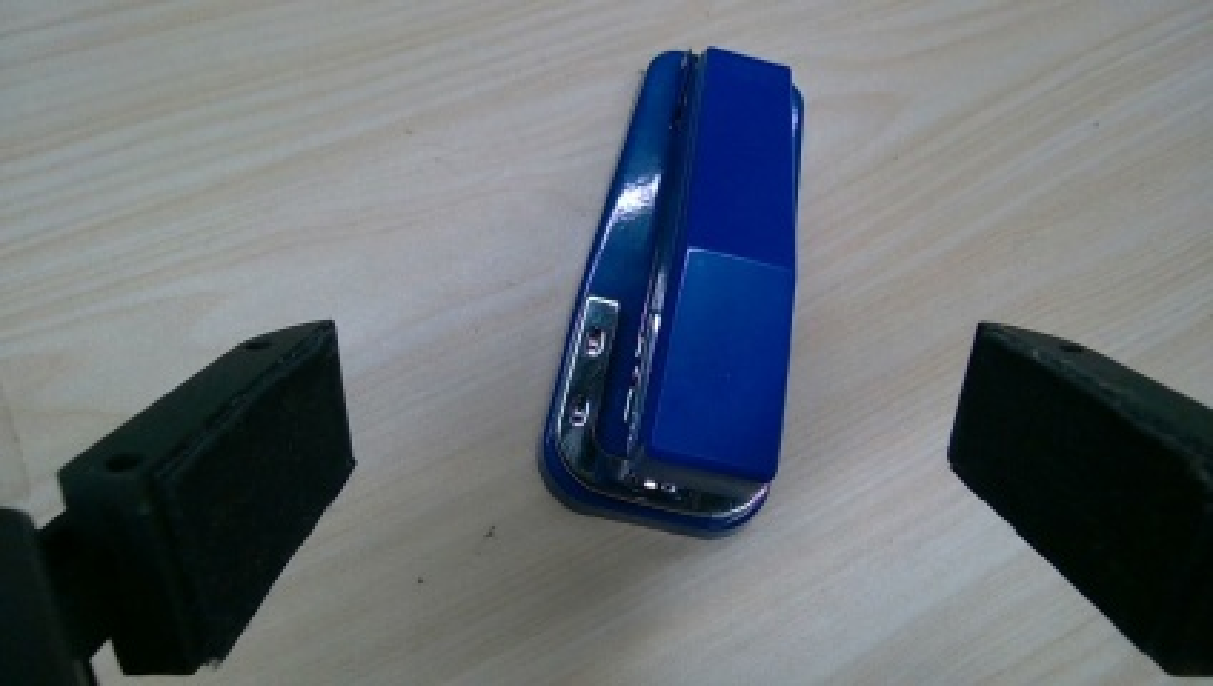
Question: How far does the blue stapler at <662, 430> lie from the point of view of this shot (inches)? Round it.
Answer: 5 inches

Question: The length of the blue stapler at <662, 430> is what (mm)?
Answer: 123 millimetres

